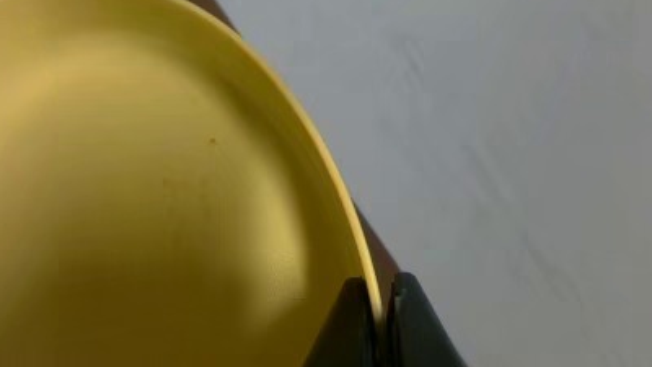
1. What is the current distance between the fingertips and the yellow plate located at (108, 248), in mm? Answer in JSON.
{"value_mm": 75}
